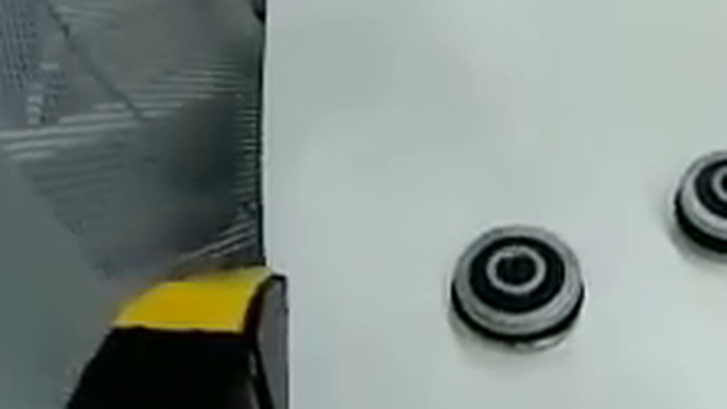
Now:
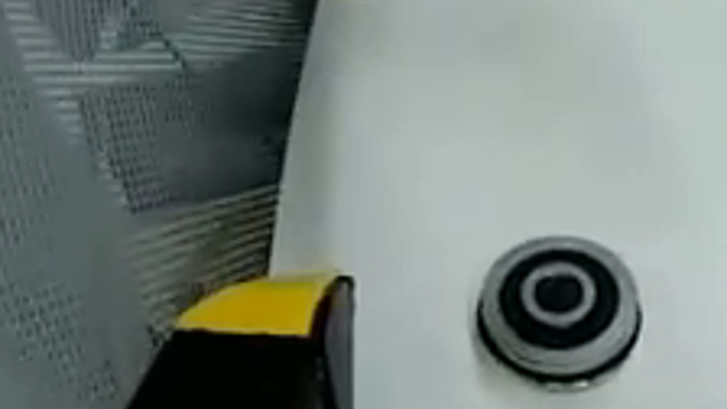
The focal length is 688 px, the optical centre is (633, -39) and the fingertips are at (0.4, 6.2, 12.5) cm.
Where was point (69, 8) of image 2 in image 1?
[48, 74]
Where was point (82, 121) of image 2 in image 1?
[62, 174]
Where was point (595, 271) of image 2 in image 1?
[543, 250]
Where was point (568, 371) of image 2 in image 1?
[530, 331]
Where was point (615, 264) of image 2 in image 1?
[558, 243]
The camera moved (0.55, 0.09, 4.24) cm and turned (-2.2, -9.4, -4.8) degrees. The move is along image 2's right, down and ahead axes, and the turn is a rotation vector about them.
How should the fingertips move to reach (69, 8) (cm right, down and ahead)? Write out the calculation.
Match in image 1: (48, 74)
Lens distortion: too large to triangulate
Depth ≈ 16.4 cm
Right of the camera ≈ -18.0 cm
Down from the camera ≈ 1.5 cm
Offset = (right, down, depth) - fingertips = (-18.0, 1.5, 16.4) - (0.4, 6.2, 12.5) = (-18.4, -4.7, 3.9) cm
Would closing now pinch that exact spot? no
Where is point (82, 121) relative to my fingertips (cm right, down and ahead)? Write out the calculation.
Match in image 1: (62, 174)
Lens distortion: too large to triangulate
Depth ≈ 15.7 cm
Right of the camera ≈ -17.0 cm
Down from the camera ≈ 4.9 cm
Offset = (right, down, depth) - fingertips = (-17.0, 4.9, 15.7) - (0.4, 6.2, 12.5) = (-17.4, -1.3, 3.2) cm
Would closing now pinch that exact spot? no
